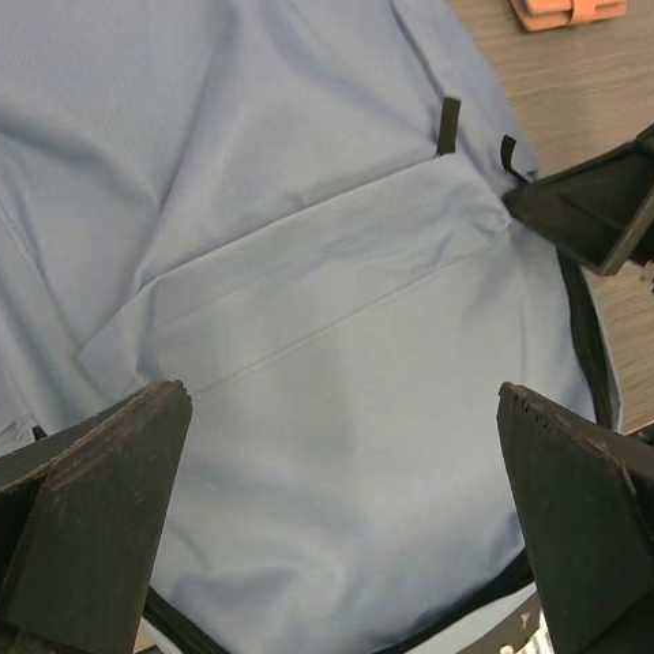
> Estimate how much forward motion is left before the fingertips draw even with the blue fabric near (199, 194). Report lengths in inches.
4.5 inches in the pointing direction.
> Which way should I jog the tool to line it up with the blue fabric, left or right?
Hmm, left.
